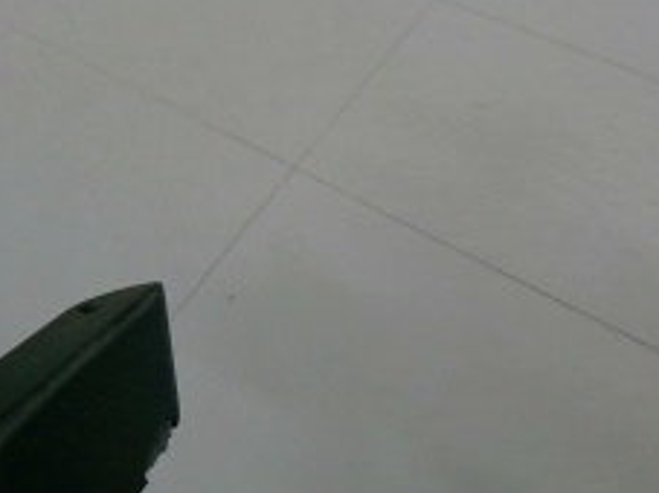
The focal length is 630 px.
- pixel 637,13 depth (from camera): 22.4 centimeters
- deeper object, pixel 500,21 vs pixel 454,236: pixel 500,21
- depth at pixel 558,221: 19.0 centimeters
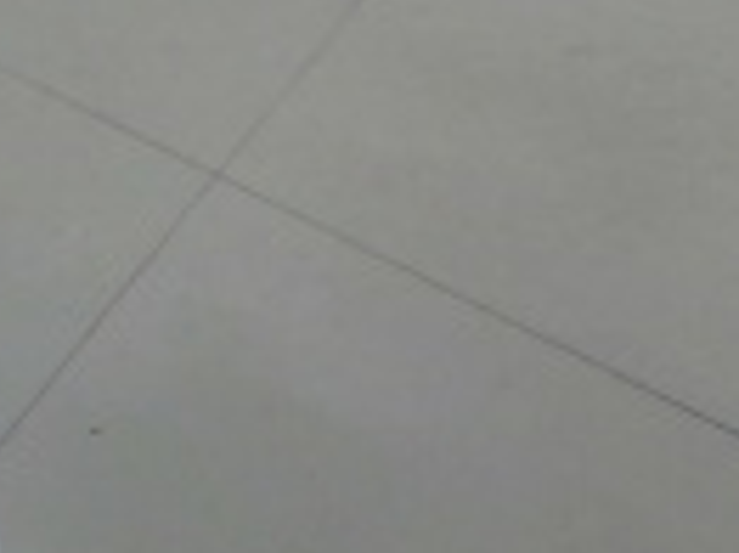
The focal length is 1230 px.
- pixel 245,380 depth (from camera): 19.6 centimeters
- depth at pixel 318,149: 21.7 centimeters
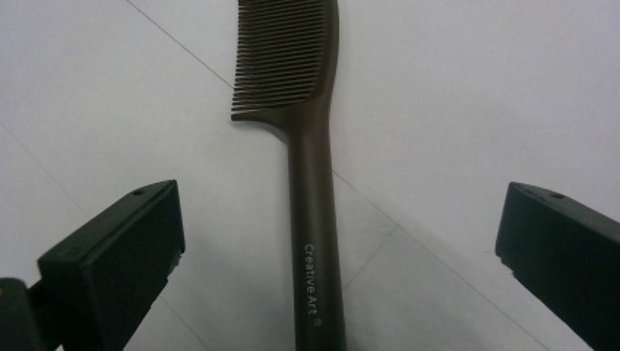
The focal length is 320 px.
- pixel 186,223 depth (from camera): 14.6 centimeters
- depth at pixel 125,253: 6.6 centimeters
